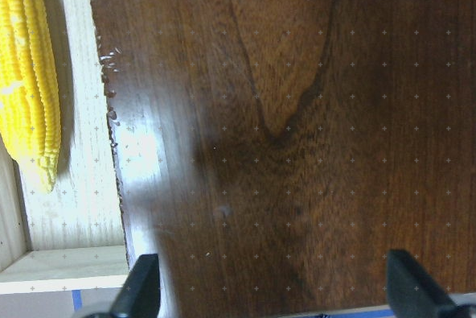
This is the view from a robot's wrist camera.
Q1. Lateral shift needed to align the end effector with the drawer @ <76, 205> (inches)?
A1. left: 5.9in

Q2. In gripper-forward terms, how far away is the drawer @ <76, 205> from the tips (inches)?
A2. 5.8in

